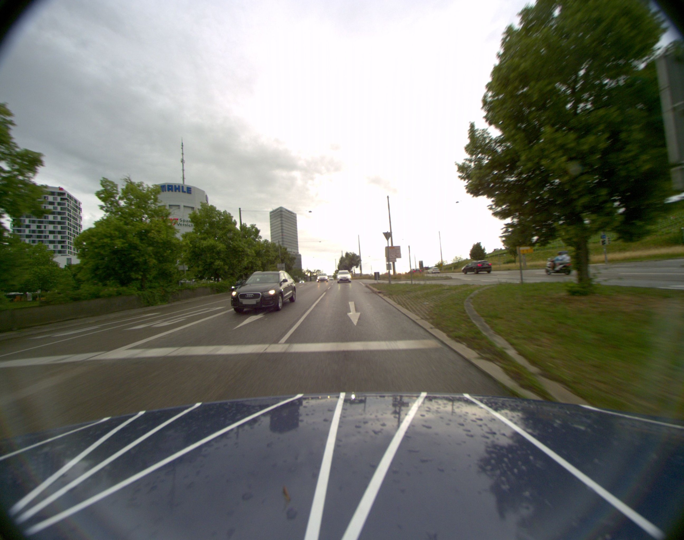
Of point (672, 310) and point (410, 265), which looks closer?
point (672, 310)

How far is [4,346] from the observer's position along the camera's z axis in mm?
7600

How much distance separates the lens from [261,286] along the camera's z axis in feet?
31.3

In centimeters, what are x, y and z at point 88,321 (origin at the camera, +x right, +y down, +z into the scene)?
(-1153, 218, 1085)

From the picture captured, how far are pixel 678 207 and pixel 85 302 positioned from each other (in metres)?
21.4

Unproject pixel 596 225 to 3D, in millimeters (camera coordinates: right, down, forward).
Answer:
(6185, -1144, 5866)

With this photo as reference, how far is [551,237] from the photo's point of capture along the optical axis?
7577 millimetres

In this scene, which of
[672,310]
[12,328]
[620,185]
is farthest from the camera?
[12,328]

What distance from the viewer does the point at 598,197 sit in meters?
6.15

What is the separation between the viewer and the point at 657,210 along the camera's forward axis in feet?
19.8

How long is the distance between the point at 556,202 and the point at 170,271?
20.4m

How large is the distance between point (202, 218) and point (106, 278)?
498 inches

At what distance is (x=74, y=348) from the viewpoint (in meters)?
6.35

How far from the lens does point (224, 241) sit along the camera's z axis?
2511 cm

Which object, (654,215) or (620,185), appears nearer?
(654,215)

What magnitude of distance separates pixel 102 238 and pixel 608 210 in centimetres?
2018

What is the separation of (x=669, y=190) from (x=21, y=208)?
1859 centimetres

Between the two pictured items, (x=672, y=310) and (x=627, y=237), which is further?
(x=627, y=237)

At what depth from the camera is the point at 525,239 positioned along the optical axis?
802cm

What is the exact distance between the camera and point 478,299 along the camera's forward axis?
9078mm

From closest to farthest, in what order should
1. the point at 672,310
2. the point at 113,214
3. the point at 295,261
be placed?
the point at 672,310 → the point at 113,214 → the point at 295,261

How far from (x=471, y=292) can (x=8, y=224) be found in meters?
19.8

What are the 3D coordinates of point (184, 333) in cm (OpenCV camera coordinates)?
(-454, 175, 687)
